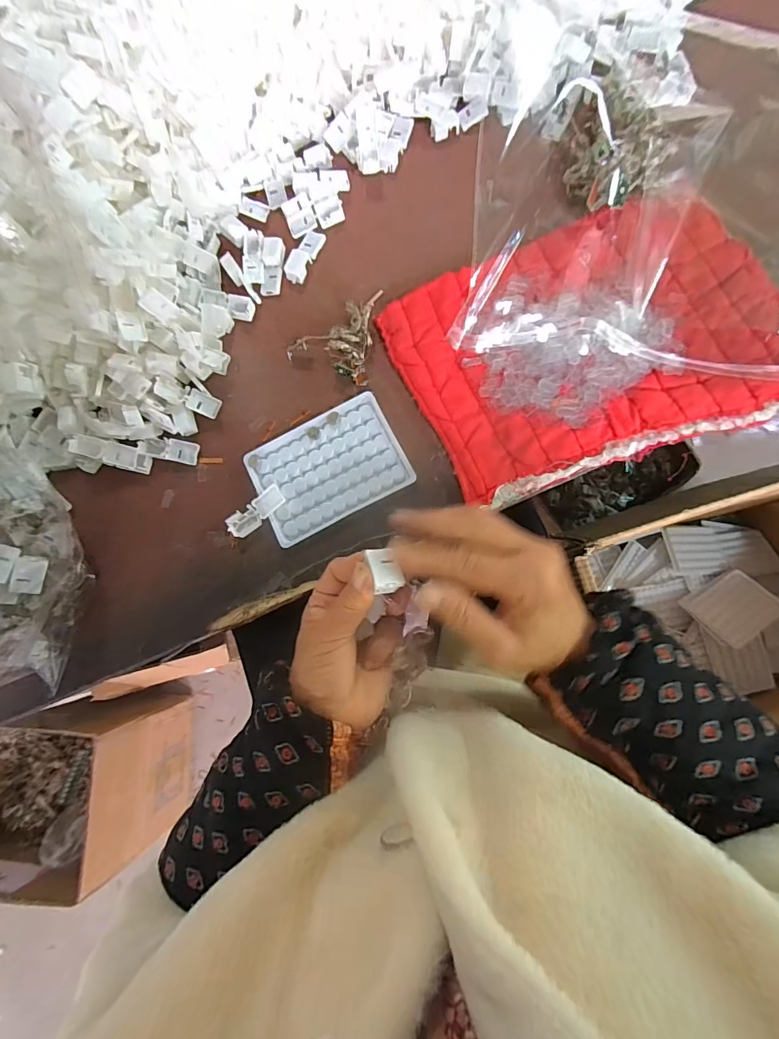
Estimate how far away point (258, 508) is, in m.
0.37
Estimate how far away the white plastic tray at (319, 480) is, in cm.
37.3
